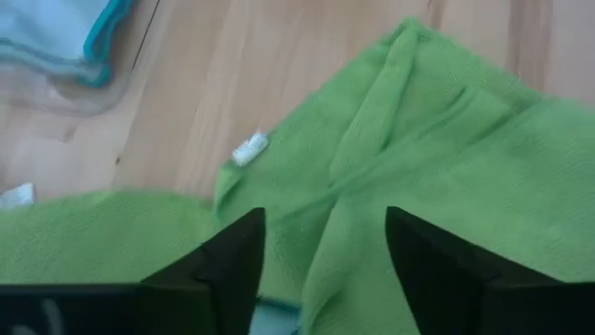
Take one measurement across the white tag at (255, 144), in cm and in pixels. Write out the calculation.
Real size ~ 2.5 cm
Edges: (235, 162), (266, 135)
Size in the image = sqrt((266 - 235)**2 + (162 - 135)**2) = 41 px
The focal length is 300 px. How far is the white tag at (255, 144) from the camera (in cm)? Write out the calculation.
Distance from the camera = focal length * real size / size in the image = 300 * 2.5 / 41 = 18.3 cm
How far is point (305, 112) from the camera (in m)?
0.19
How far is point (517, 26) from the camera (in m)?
0.18
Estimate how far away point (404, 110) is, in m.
0.17
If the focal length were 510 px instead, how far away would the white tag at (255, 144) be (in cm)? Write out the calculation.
Distance from the camera = focal length * real size / size in the image = 510 * 2.5 / 41 = 31.1 cm
